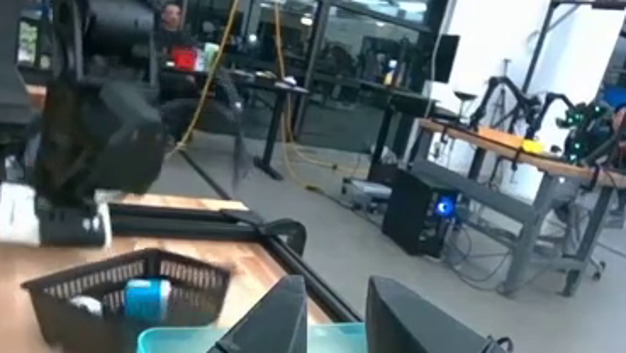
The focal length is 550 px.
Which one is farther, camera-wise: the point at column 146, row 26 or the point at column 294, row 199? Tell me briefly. The point at column 294, row 199 is deeper.
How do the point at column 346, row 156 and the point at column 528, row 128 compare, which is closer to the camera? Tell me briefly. Looks like the point at column 528, row 128.
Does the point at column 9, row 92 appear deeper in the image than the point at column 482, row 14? no
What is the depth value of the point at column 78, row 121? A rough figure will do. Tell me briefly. 0.5 m from the camera.
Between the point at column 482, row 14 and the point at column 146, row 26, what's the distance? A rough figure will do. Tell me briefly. It comes to 5.6 m.
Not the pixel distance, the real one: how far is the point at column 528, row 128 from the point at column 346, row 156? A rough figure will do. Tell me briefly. 2.4 m or so.
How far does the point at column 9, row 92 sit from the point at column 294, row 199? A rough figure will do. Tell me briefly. It comes to 3.5 m.
